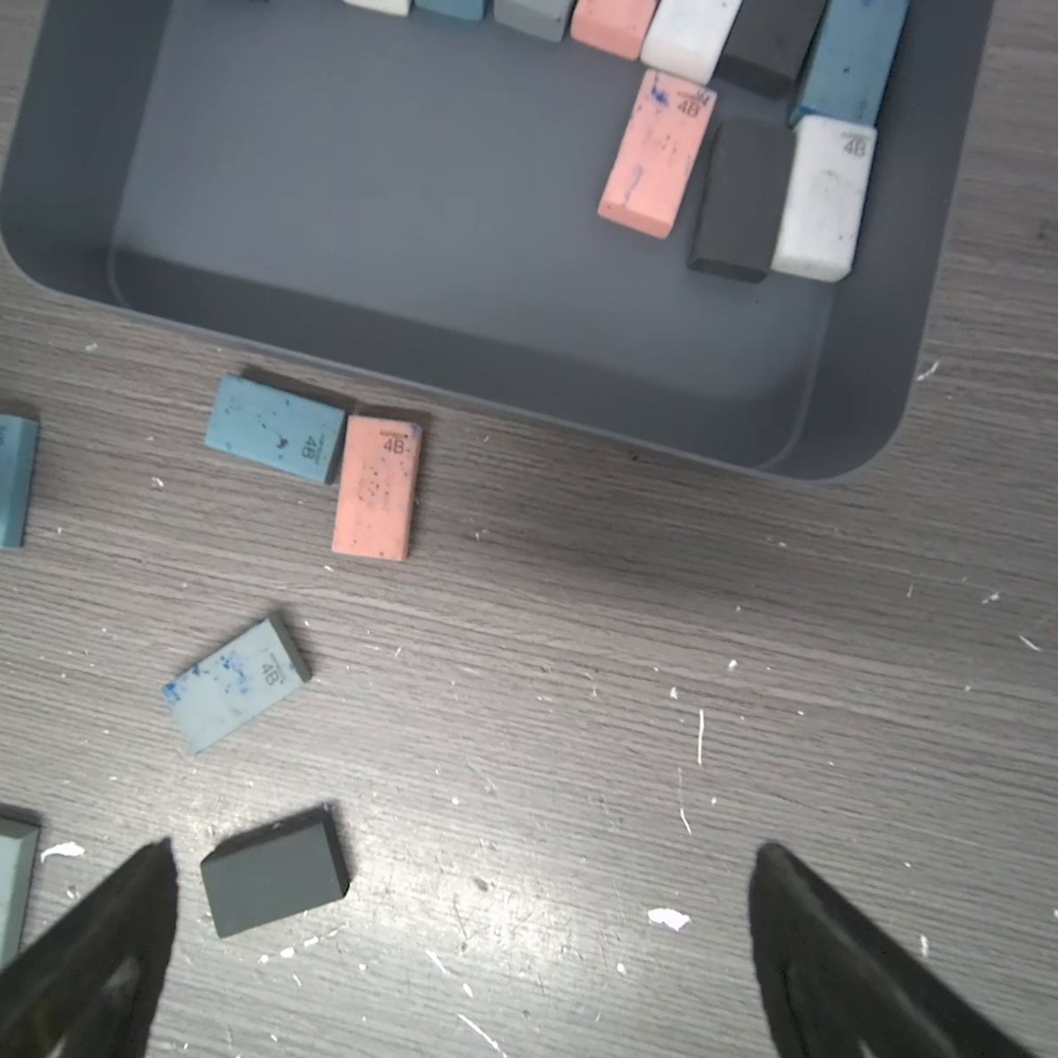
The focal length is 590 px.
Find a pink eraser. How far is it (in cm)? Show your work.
Pixel: (675, 104)
Endpoints: (622, 141), (692, 166)
Span in the image = sqrt((692 - 622)**2 + (166 - 141)**2) = 74 px
Physical span ~ 2.4 cm
Distance from the camera = focal length * physical span / span in the image = 590 * 2.4 / 74 = 19.1 cm
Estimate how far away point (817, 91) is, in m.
0.193
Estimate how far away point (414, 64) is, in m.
0.209
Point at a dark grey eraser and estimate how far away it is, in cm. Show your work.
Pixel: (746, 185)
Endpoints: (704, 191), (784, 207)
Span in the image = sqrt((784 - 704)**2 + (207 - 191)**2) = 82 px
Physical span ~ 2.6 cm
Distance from the camera = focal length * physical span / span in the image = 590 * 2.6 / 82 = 18.7 cm
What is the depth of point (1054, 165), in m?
0.200
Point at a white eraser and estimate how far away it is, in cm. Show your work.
Pixel: (834, 145)
Endpoints: (788, 192), (863, 206)
Span in the image = sqrt((863 - 788)**2 + (206 - 192)**2) = 76 px
Physical span ~ 2.4 cm
Distance from the camera = focal length * physical span / span in the image = 590 * 2.4 / 76 = 18.6 cm
